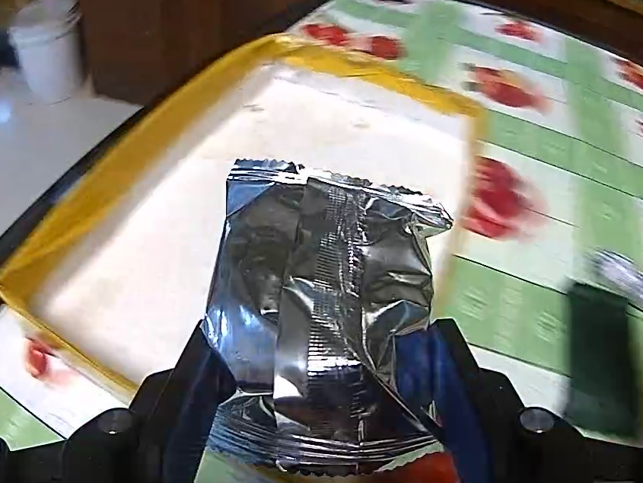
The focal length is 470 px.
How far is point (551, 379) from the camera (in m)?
0.221
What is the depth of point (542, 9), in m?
1.128
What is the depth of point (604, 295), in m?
0.265
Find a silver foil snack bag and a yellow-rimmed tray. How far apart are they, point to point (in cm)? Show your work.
Silver foil snack bag: pixel (324, 267), depth ≈ 11.5 cm
Yellow-rimmed tray: pixel (109, 280), depth ≈ 24.0 cm
Offset in the image plane ≈ 12.2 cm
Depth offset = 24.0 - 11.5 = 12.5 cm
Straight-line distance = sqrt(offset in the image plane^2 + depth offset^2) = sqrt(12.2^2 + 12.5^2) = 17.5 cm
